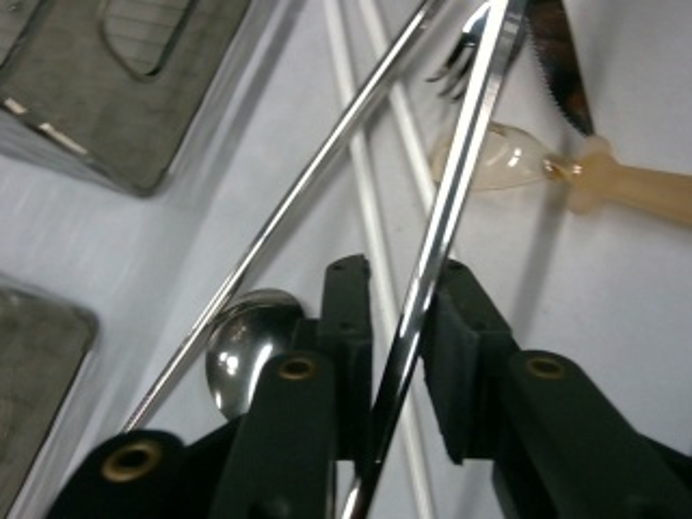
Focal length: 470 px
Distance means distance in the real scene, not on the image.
Let me check the distance from the point at (130, 409) to the point at (682, 435).
The distance is about 181 millimetres.
Find the depth of the point at (491, 264).
Depth: 159 millimetres.
Please tell me the depth of the point at (530, 390) as seen from the camera.
That's 64 millimetres.
If you stretched a string from the point at (491, 264) straight to the point at (416, 72), how long would it be?
My estimate is 84 millimetres.
